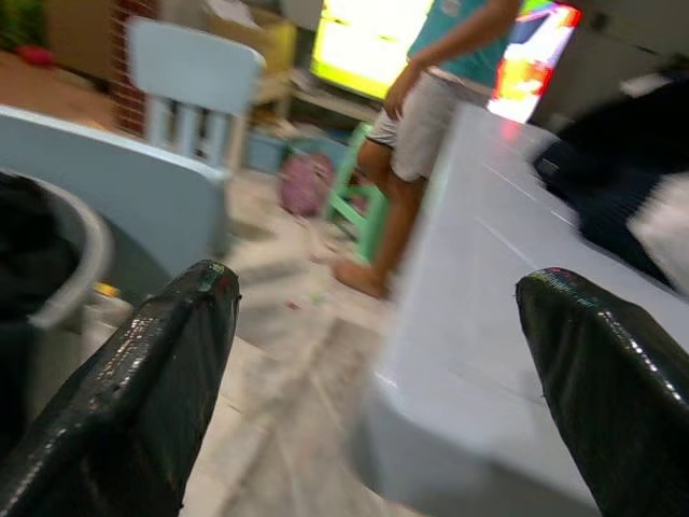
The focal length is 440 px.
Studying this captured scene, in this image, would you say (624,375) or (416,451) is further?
(416,451)

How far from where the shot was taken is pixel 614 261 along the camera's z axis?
1.132 ft

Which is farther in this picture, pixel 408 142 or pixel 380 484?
pixel 408 142

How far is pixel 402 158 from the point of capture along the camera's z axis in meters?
1.214

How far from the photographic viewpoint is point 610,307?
76mm

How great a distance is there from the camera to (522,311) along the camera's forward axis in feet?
0.339

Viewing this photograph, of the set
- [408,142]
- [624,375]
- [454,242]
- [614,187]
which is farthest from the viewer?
[408,142]

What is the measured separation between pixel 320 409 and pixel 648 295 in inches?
33.02

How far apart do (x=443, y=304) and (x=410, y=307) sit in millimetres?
21

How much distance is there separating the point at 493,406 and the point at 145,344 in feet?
0.483

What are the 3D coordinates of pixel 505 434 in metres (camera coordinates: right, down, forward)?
(0.059, 0.067, 0.162)

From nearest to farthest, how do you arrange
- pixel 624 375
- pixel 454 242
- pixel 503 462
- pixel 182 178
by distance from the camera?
pixel 624 375, pixel 503 462, pixel 454 242, pixel 182 178

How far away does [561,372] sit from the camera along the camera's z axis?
84 millimetres

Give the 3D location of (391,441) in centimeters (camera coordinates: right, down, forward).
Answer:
(1.7, 6.9, 16.1)

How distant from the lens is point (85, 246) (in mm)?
443

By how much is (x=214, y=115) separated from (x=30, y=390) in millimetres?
1047

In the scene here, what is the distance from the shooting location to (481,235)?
0.316 meters

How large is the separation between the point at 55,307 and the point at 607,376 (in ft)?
1.251

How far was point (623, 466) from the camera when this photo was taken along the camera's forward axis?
68 millimetres

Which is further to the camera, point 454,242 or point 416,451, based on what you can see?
point 454,242

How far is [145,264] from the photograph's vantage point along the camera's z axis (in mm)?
527

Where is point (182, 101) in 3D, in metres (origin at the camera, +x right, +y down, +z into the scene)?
(-0.448, -0.419, 1.202)
